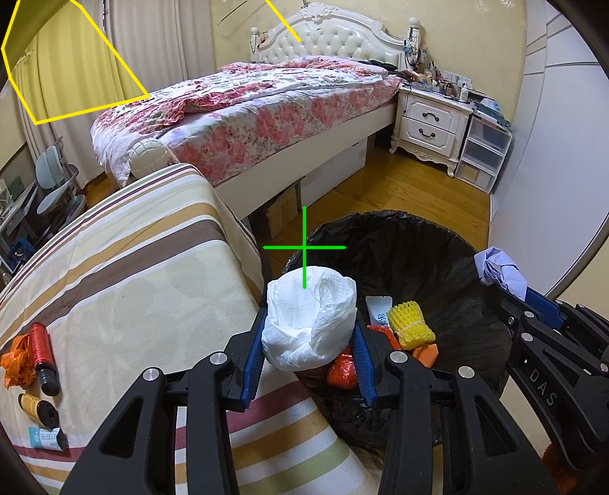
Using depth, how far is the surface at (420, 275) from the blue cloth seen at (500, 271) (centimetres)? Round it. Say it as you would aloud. Nineteen centimetres.
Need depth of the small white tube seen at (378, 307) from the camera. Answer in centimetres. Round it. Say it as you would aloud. Thirty-three centimetres.
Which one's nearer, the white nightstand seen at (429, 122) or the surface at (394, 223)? The surface at (394, 223).
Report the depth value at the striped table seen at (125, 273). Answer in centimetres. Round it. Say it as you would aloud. Fifteen centimetres.
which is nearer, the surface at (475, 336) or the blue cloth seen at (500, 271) The blue cloth seen at (500, 271).
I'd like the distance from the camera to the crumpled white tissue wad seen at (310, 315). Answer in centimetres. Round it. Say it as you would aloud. Nine centimetres.
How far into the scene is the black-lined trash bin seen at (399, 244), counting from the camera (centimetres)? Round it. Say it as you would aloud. Thirty-one centimetres.
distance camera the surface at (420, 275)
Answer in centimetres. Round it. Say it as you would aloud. Thirty-two centimetres.
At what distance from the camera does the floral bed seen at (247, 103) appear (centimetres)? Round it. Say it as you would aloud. Fifty-eight centimetres.
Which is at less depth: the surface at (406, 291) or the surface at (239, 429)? The surface at (239, 429).
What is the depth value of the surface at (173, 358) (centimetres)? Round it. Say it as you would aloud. Eleven centimetres.
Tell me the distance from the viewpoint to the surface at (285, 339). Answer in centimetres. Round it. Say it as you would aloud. Nine centimetres.
